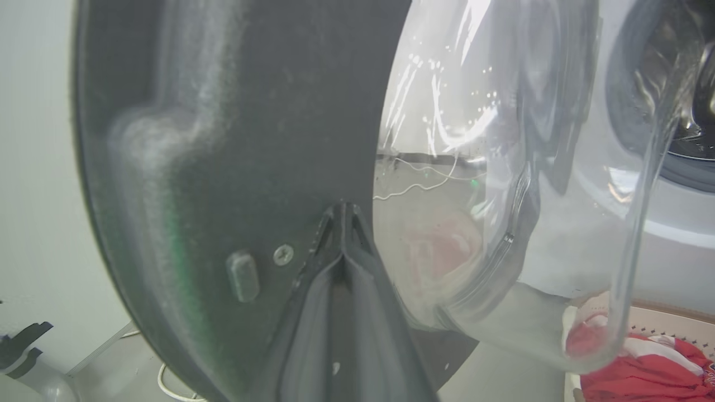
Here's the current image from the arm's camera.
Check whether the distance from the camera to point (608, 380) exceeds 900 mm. No
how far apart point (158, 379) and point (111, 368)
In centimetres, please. My estimate is 16.8 cm.
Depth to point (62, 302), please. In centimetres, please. Around 53.1 cm.
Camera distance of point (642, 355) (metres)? Close to 0.383 m.
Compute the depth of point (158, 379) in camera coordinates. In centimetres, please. It's about 62.1 cm away.
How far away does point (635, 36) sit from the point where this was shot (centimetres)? 29.7 cm.
